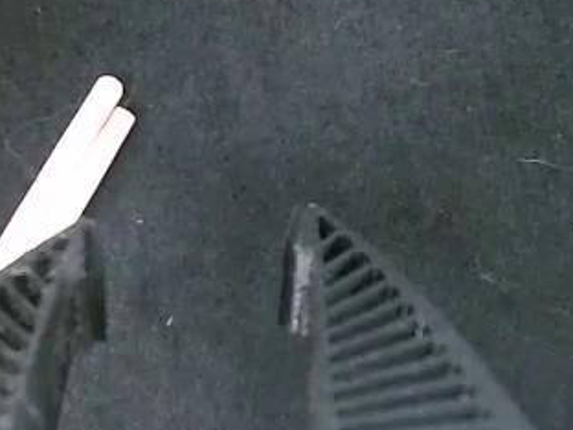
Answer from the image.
**Question:** Find the depth of the spot at pixel (127,318).
**Answer:** 161 millimetres

**Question:** How far away from the viewer does the spot at pixel (331,329) sit?
**Answer:** 109 millimetres

**Question:** Which has more distance from the camera: the spot at pixel (307,101) or the spot at pixel (0,337)?
**Answer:** the spot at pixel (307,101)

**Question:** Compute the depth of the spot at pixel (349,416) in camera coordinates.
**Answer:** 96 millimetres

**Question:** How much distance separates the camera from the spot at pixel (107,74)?
**Answer:** 165 millimetres

**Question:** What is the depth value of the spot at pixel (441,63)?
**Answer:** 173 millimetres

**Question:** How far would I have to move to get from the spot at pixel (307,101) to the spot at pixel (127,318) in a straight line?
**Answer:** 56 millimetres

